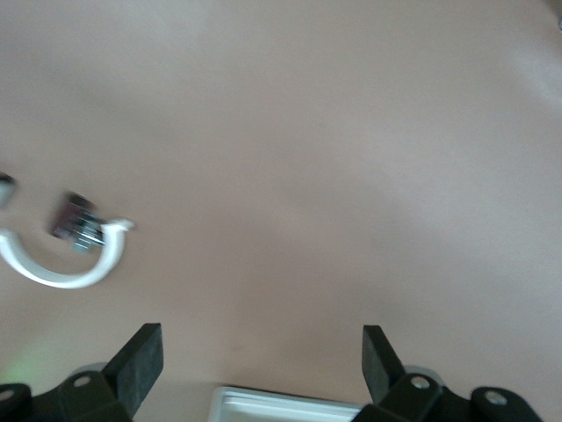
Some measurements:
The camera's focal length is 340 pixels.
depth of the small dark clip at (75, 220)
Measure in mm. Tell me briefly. I'd estimate 470 millimetres.
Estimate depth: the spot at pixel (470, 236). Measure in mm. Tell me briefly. Around 524 millimetres.
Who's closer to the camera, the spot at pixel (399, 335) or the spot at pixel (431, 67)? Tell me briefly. I'd say the spot at pixel (431, 67).
